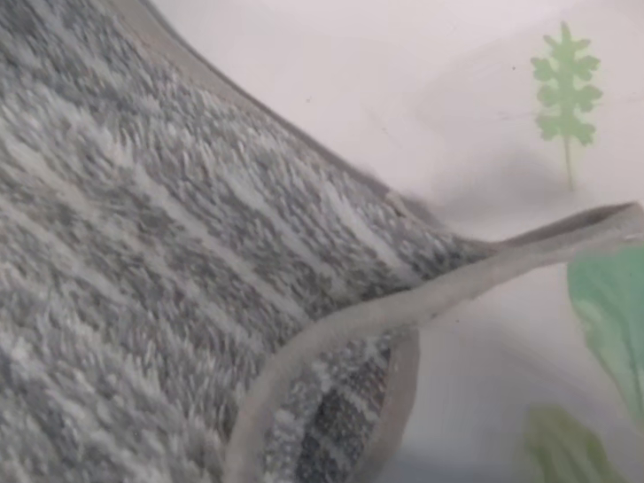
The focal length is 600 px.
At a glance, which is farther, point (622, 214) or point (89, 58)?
point (622, 214)

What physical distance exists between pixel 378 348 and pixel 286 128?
57 mm

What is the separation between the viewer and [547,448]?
161mm

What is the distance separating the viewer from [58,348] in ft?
0.41

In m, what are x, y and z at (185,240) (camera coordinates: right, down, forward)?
(-0.033, 0.000, 0.138)

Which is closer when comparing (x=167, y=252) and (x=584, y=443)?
(x=167, y=252)

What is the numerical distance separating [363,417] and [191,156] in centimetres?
7.2

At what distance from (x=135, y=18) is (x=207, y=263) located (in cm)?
6.2

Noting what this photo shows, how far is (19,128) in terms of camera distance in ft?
0.42

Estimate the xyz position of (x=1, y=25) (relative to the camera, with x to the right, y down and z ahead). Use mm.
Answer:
(-77, -48, 132)

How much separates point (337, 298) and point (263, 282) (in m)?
0.02

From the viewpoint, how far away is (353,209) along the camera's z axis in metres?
0.16

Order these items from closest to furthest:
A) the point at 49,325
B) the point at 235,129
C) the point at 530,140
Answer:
1. the point at 49,325
2. the point at 235,129
3. the point at 530,140

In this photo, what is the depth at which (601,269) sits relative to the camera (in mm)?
176

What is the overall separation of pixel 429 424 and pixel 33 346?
0.10 metres

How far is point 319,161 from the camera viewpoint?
156 millimetres

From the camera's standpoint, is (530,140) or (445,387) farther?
(530,140)

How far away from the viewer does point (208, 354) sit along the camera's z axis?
0.14 m

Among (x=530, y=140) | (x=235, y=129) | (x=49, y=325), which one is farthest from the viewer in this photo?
(x=530, y=140)

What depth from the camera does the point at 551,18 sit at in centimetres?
19.0

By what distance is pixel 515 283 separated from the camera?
0.549 ft

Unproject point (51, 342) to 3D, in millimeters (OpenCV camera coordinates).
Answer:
(-60, 21, 124)

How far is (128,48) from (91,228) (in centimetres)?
4.5
